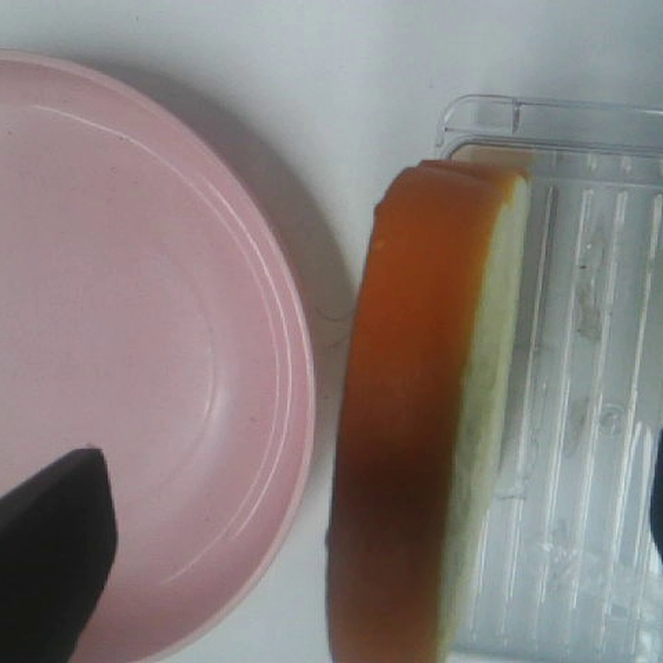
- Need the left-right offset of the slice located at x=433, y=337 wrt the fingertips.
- right by 0.9 centimetres
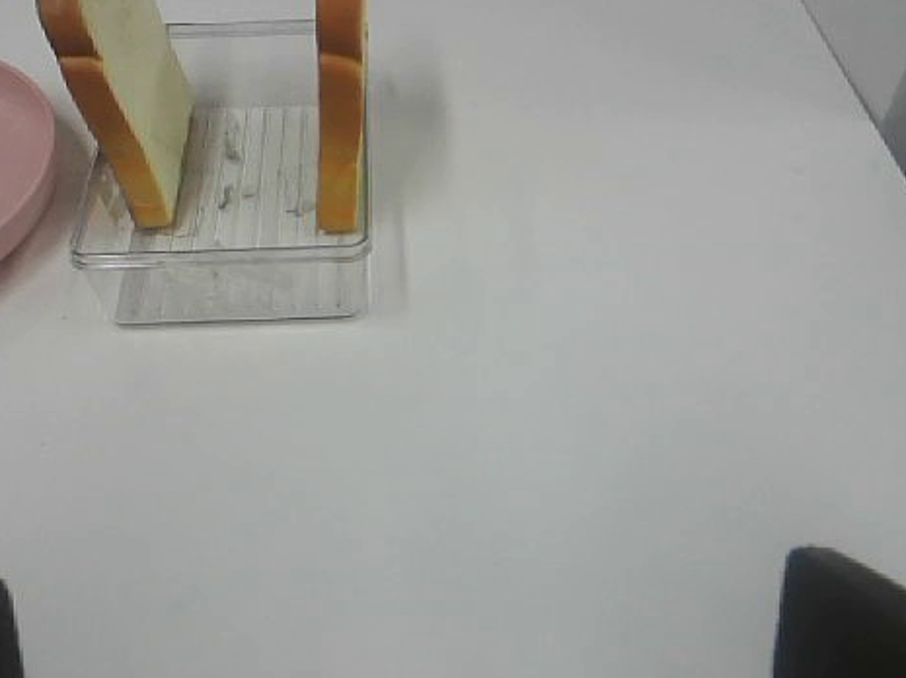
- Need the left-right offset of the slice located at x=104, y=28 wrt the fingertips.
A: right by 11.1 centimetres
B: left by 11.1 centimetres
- B
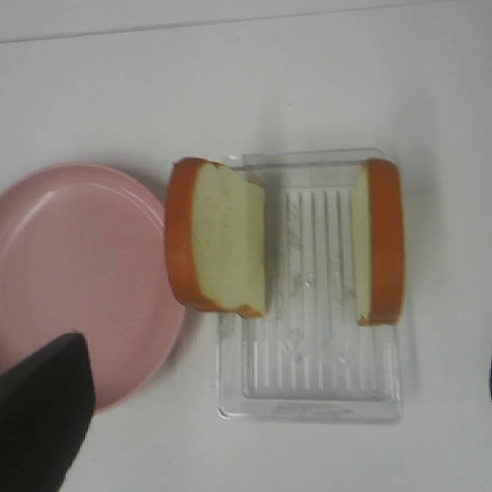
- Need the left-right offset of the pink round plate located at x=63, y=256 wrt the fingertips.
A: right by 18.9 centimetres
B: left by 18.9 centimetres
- B
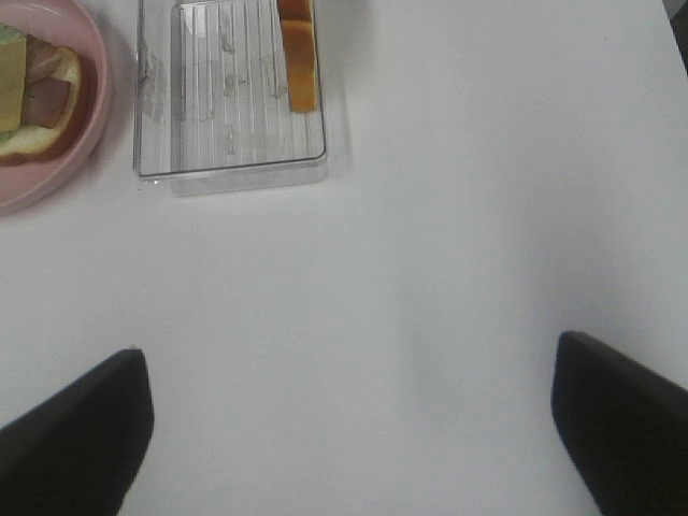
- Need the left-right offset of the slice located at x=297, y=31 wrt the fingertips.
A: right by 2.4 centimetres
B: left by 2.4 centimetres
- B
